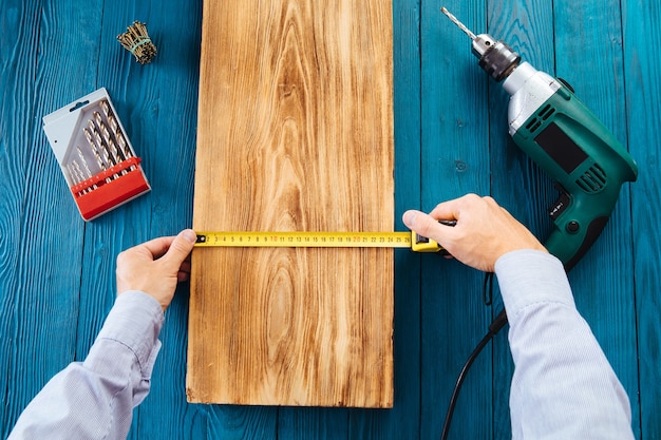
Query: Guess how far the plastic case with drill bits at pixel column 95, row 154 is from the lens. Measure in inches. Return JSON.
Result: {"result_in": 33.6}
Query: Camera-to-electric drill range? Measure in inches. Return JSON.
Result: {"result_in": 31.1}
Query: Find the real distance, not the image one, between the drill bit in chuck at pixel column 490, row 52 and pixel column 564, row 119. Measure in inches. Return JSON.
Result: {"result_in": 4.7}
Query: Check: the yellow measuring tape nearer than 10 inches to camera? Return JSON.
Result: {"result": false}
